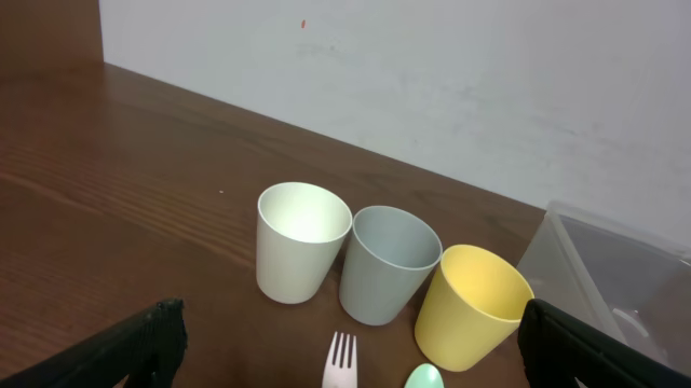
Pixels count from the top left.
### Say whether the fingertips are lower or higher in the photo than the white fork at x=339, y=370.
higher

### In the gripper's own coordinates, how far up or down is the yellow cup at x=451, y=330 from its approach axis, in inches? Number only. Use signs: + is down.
5.2

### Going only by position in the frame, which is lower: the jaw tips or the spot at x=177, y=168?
the jaw tips

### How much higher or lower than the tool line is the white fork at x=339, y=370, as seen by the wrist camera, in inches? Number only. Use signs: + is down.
6.3

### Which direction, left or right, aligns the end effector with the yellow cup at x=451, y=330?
right

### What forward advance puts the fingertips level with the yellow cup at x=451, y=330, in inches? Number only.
4.7

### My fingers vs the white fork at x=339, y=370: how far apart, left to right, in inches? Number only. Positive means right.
-0.2

